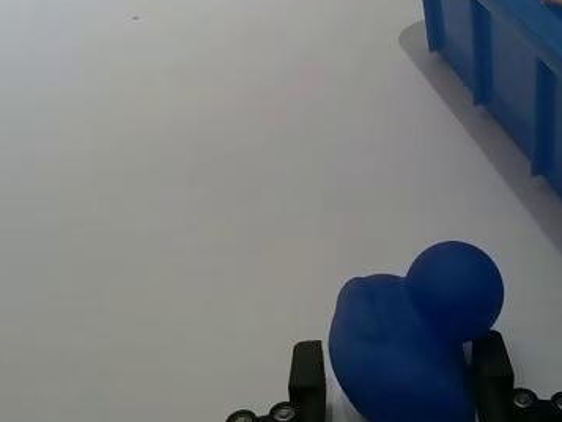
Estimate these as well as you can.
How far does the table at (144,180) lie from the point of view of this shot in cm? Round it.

Looks like 26 cm.

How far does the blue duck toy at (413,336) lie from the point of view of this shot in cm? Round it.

Looks like 16 cm.

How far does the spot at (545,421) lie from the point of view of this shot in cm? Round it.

Looks like 15 cm.

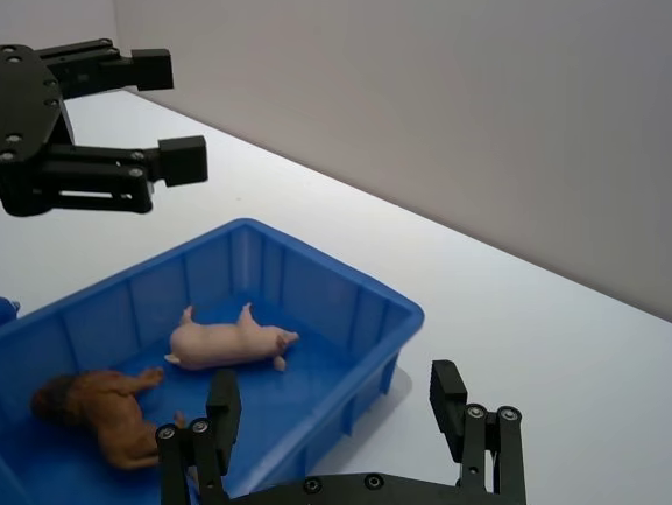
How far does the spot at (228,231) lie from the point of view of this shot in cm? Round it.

Looks like 37 cm.

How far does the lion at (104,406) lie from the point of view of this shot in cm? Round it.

Looks like 26 cm.

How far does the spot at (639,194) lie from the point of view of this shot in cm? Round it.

Looks like 45 cm.

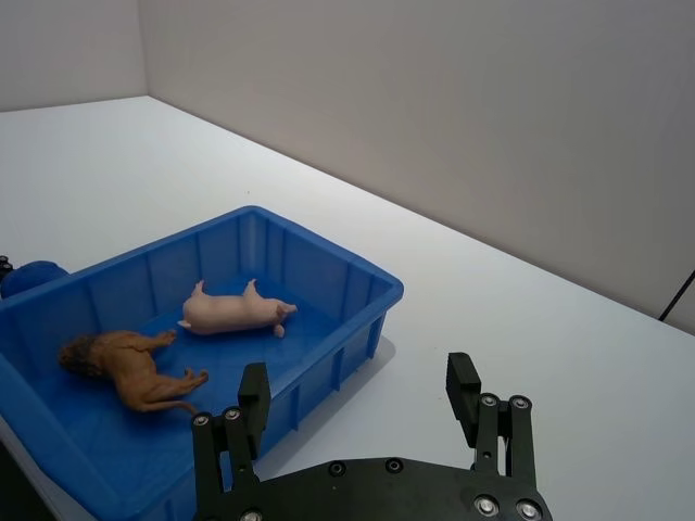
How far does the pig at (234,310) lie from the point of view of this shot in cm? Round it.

Looks like 36 cm.

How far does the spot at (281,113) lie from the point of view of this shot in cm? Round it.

Looks like 70 cm.

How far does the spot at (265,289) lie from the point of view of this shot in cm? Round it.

Looks like 42 cm.

